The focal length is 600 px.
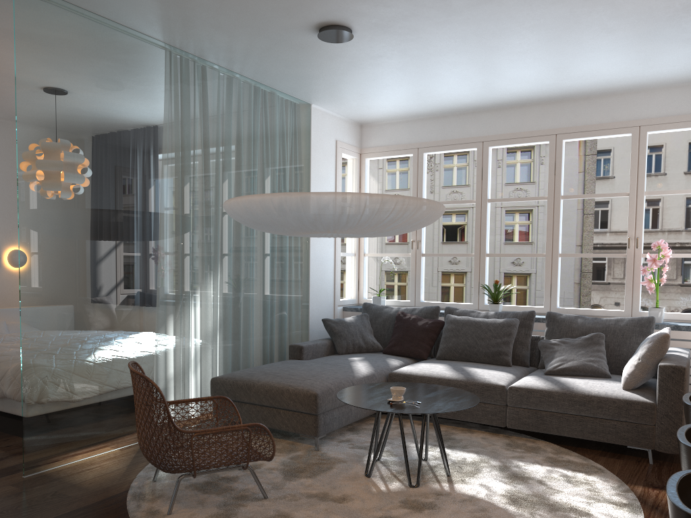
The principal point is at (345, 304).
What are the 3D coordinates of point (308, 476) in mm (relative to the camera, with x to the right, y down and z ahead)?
(-218, 1007, 3480)

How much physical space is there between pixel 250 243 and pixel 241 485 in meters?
2.31

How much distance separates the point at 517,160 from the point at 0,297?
59.3 m

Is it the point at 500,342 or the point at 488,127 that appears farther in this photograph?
the point at 488,127

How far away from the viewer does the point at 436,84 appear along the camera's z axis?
505cm

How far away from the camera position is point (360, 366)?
480 cm

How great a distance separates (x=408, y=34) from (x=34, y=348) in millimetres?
3070

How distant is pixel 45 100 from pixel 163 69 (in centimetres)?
97

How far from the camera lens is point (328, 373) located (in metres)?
4.47

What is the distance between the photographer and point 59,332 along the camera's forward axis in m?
3.59

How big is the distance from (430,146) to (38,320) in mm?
4105

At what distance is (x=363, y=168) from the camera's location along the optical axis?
6.52m

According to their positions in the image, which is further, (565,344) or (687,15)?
(565,344)

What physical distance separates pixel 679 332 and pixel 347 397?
116 inches

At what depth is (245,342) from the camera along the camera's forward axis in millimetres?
5048

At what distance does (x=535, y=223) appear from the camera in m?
59.2

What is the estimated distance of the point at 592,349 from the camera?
460cm

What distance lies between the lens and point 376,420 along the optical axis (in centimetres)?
356

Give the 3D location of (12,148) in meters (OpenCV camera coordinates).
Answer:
(-3.67, -1.71, 6.58)

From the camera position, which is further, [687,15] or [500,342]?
[500,342]

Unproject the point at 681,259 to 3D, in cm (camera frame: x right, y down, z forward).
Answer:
(2929, -388, 5197)

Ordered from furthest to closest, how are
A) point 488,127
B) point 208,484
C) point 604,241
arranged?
point 604,241 → point 488,127 → point 208,484

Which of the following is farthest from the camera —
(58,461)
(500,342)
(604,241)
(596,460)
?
(604,241)
